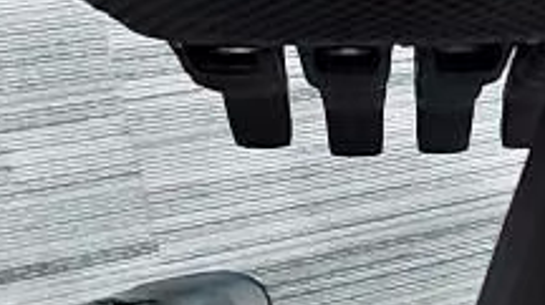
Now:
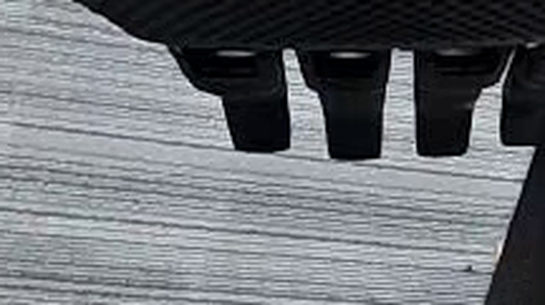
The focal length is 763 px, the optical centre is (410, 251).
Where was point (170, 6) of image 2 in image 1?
on the gripper
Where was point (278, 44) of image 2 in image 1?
on the gripper
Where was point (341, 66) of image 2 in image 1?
on the gripper
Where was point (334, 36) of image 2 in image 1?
on the gripper
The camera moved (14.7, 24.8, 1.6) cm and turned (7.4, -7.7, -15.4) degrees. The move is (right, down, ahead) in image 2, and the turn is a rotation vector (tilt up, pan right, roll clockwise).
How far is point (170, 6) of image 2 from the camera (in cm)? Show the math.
In image 1: it moves with the camera, so can't triangulate
Depth ≈ 7.6 cm
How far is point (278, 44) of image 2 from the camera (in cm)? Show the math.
In image 1: it moves with the camera, so can't triangulate
Depth ≈ 9.0 cm
